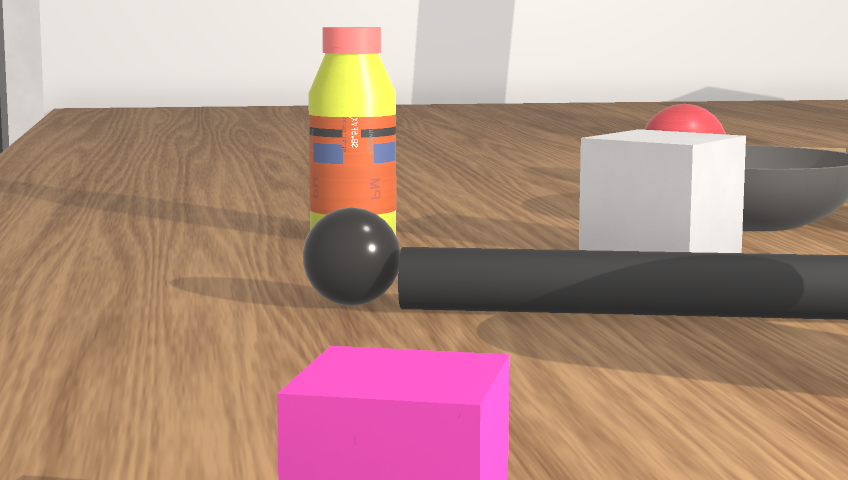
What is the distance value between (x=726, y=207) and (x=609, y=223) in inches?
2.26

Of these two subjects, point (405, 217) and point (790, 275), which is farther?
point (405, 217)

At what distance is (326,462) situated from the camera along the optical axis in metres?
0.293

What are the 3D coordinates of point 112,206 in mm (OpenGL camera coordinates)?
(-189, 20, -861)

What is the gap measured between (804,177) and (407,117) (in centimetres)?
83.2

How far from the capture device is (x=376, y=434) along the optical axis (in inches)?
11.42

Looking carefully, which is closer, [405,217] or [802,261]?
[802,261]

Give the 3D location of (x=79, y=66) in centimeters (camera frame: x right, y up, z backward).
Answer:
(-40.0, 20.2, -165.3)

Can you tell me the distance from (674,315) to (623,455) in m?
0.176

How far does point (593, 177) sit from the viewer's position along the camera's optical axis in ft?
2.221

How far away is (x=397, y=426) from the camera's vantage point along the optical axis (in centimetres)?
28.9

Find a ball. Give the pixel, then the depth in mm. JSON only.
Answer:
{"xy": [351, 256], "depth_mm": 559}

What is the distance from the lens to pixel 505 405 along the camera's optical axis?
12.68 inches

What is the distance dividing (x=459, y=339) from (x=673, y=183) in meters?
0.177

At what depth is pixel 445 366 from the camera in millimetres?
315

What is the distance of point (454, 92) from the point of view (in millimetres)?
1731

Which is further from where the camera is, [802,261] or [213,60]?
[213,60]

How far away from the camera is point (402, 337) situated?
1.722ft
